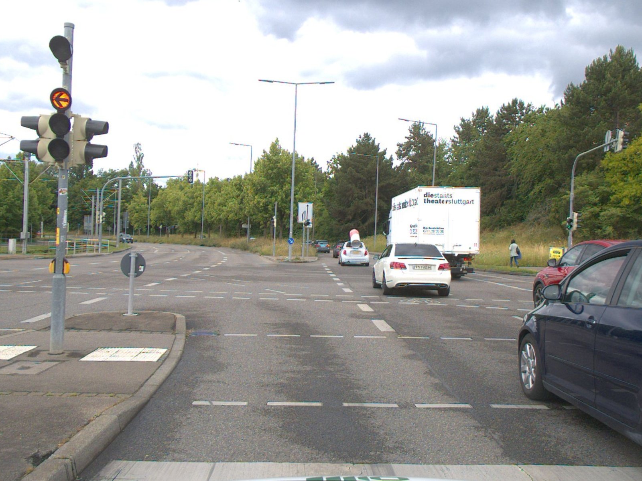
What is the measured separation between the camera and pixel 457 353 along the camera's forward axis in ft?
28.6

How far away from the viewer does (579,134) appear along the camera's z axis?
5409 cm

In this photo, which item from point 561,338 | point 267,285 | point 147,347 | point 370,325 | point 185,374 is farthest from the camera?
point 267,285

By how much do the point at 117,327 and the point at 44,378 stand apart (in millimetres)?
3582

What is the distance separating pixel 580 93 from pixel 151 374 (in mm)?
53441

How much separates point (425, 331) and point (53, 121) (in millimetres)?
6476

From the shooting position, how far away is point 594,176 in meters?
49.0

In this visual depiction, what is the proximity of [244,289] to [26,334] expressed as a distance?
9922 mm

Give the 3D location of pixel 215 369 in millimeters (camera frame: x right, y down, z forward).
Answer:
(-1235, 1441, 7596)

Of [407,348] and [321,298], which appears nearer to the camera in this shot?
[407,348]

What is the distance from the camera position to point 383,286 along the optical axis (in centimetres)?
2072

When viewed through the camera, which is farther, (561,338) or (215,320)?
(215,320)

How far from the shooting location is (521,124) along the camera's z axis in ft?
195

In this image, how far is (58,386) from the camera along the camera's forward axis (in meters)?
6.40

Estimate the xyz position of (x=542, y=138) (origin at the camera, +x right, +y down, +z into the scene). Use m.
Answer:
(21.14, -9.27, 61.79)

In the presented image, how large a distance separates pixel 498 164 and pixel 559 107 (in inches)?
333

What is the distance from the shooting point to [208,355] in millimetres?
8438

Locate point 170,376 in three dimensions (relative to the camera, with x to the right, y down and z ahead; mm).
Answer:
(-1617, 1399, 6970)

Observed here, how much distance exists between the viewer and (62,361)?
771 cm

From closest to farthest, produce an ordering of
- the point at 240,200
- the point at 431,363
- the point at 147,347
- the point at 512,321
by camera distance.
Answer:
the point at 431,363 < the point at 147,347 < the point at 512,321 < the point at 240,200

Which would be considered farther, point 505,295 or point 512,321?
point 505,295

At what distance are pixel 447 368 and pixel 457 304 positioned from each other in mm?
7988

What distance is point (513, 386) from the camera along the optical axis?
6863 millimetres
